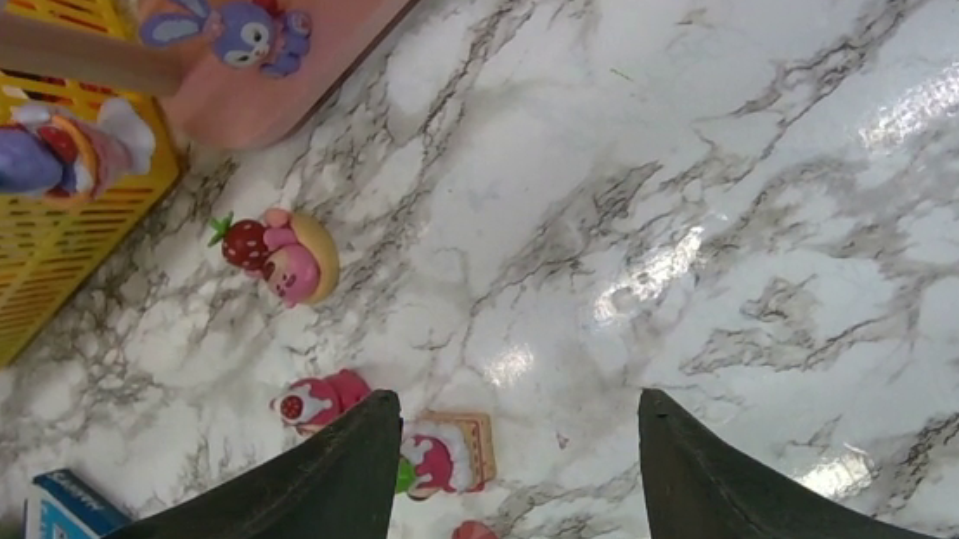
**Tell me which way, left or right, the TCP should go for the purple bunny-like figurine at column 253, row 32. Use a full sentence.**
In the photo, the purple bunny-like figurine at column 253, row 32 is found to the left of the gripper.

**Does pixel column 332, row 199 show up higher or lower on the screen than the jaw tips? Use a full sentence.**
Pixel column 332, row 199 is higher in the picture.

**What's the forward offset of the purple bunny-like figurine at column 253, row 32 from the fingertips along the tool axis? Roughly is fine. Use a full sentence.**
The remaining forward travel before the fingers are even with the purple bunny-like figurine at column 253, row 32 is 27 centimeters.

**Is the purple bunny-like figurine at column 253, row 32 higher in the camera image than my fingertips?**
Yes.

